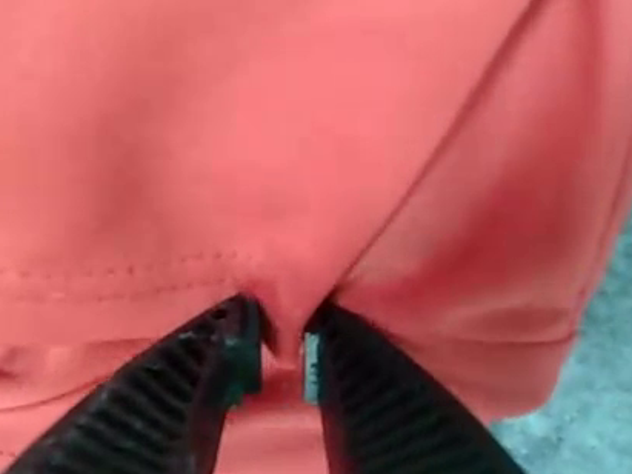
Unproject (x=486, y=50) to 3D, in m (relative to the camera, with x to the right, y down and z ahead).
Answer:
(0.024, -0.026, 0.097)

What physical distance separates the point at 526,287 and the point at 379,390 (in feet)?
0.096

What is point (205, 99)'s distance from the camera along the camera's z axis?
110mm

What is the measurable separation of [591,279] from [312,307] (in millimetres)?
46

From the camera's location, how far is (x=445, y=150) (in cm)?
10.7

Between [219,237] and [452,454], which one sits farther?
[219,237]

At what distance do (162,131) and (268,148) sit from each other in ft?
0.058

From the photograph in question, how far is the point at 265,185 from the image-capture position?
0.116 metres

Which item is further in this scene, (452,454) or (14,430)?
(14,430)

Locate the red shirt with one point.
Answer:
(203, 66)

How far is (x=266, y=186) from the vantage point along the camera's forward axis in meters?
0.116

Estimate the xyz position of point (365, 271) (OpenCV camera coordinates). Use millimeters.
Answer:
(8, 6, 119)

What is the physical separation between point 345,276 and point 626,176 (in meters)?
0.046

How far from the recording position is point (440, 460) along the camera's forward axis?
91mm

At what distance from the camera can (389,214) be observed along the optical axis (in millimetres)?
112

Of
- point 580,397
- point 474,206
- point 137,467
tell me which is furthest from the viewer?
point 580,397

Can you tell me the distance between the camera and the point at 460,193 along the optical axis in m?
0.110

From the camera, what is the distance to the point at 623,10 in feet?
0.293
